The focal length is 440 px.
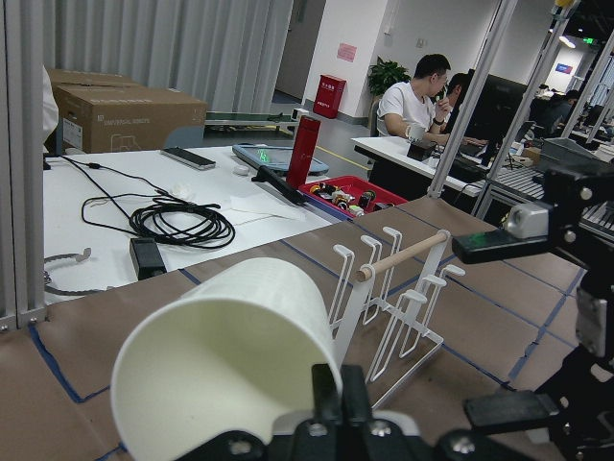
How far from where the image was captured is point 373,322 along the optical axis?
72.6 cm

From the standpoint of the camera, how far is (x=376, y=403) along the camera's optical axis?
0.566 m

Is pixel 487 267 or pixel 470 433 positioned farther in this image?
pixel 487 267

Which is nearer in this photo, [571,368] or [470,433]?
[470,433]

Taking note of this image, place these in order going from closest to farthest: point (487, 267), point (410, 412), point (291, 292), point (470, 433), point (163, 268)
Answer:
point (470, 433) < point (291, 292) < point (410, 412) < point (163, 268) < point (487, 267)

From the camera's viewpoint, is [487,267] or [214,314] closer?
[214,314]

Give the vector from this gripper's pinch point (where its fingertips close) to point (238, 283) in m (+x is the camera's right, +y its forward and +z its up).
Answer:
(-0.039, 0.006, 0.038)

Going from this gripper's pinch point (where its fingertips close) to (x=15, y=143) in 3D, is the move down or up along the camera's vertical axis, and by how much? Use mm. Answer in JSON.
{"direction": "up", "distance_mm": 143}

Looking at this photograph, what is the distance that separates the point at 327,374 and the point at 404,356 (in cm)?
55.4

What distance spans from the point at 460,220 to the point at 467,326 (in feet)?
1.848

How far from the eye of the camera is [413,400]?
1.938ft

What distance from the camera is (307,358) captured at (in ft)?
0.674

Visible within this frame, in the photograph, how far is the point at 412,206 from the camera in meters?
1.288

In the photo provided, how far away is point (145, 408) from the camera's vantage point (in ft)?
0.531

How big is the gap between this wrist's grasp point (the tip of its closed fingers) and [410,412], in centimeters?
46.1

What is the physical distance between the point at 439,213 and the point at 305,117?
0.484 meters

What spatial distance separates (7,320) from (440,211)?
3.635 feet

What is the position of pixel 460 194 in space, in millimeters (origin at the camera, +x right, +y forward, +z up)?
(657, 1941, 165)

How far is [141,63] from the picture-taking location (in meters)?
3.616

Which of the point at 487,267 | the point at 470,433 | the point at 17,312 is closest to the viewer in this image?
the point at 470,433

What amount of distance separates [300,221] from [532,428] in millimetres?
989

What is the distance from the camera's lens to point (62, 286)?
0.728m

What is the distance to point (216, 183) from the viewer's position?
1.278 meters

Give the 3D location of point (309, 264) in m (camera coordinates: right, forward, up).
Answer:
(0.000, 0.844, -0.061)

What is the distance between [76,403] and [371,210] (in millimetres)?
1047

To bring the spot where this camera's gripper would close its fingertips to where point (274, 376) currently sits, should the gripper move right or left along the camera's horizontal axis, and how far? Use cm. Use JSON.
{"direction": "left", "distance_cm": 2.8}

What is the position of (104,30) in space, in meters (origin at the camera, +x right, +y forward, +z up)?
(-1.520, 3.288, 1.496)
